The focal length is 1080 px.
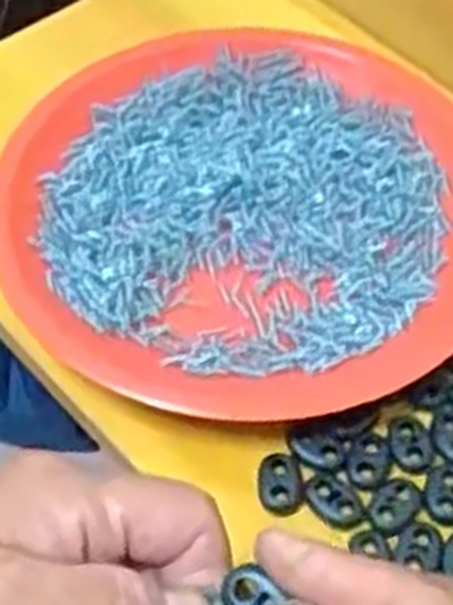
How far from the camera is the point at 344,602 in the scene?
251mm

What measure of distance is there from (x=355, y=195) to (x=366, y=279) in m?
0.04

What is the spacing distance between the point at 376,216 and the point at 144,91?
11.2 centimetres

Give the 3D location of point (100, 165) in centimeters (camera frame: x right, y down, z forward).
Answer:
(-5.1, -5.6, 44.2)

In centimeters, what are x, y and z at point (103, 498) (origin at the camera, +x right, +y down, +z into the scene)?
(-3.0, 4.8, 26.5)

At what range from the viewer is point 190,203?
43.4cm

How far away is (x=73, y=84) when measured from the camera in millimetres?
457

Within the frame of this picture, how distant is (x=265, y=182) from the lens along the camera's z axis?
44.2 cm

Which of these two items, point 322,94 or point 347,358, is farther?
point 322,94

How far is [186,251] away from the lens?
0.43m

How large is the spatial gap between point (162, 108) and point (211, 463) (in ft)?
0.54

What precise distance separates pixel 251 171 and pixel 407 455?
0.444 feet

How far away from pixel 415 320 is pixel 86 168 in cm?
14.6

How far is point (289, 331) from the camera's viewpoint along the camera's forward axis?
406 mm

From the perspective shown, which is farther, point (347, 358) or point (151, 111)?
point (151, 111)

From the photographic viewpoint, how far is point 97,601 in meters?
0.25

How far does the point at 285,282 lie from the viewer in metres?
0.42

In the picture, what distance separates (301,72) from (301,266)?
9.6 cm

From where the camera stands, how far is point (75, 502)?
0.26 metres

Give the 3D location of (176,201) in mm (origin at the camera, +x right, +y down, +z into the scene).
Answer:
(-20, -40, 435)
